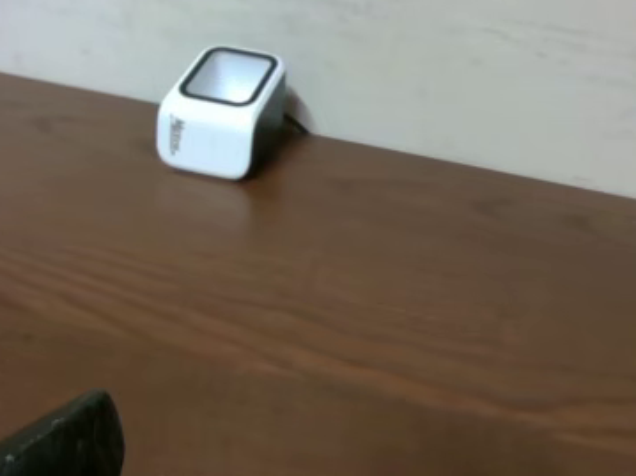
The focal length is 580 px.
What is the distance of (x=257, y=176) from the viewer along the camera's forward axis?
0.529 metres

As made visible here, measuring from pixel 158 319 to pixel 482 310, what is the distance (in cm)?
21.0

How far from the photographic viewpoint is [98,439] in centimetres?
9.5

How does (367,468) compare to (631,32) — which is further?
(631,32)

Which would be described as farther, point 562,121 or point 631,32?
point 562,121

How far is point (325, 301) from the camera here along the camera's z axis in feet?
1.272

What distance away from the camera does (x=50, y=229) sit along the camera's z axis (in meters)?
0.438

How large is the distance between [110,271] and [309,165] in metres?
0.219

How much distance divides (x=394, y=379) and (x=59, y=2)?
1.804 ft

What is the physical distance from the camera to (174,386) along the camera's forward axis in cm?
32.2

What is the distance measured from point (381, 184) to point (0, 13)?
0.465 meters

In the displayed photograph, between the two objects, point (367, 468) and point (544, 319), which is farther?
point (544, 319)

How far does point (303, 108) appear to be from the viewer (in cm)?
60.1

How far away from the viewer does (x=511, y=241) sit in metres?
0.465

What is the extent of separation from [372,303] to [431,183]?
0.644ft

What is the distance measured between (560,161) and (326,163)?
232 mm

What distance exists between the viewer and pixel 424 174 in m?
0.557

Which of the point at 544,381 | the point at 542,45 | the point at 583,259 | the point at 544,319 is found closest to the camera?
the point at 544,381

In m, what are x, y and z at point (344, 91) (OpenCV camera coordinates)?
(0.028, -0.148, 0.579)

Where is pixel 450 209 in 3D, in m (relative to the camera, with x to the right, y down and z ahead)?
(0.120, -0.025, 0.503)

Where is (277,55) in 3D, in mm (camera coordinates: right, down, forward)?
(-39, -183, 583)

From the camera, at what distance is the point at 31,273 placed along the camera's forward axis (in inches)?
15.52

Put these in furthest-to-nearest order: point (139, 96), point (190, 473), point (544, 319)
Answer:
point (139, 96)
point (544, 319)
point (190, 473)
